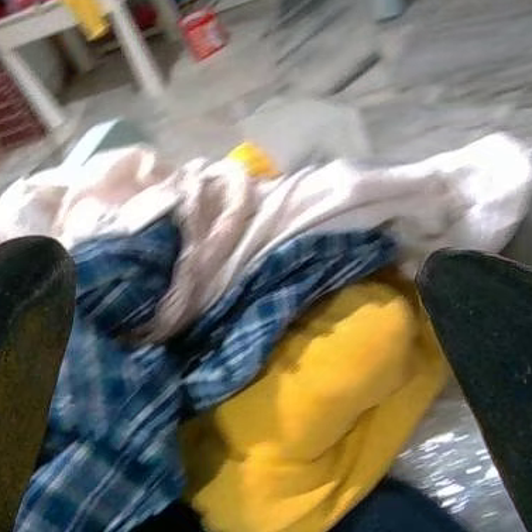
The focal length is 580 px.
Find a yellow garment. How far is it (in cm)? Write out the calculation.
Position in the image: (295, 449)
Opposite edges: (268, 365), (376, 482)
Size in the image = √((376 − 268)² + (482 − 365)²) = 159 px
Actual size ≈ 6.5 cm
Depth = focal length × actual size ÷ size in the image = 580 × 6.5 ÷ 159 = 23.7 cm
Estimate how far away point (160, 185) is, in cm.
28.8
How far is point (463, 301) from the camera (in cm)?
9.2
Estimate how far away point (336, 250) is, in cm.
26.8
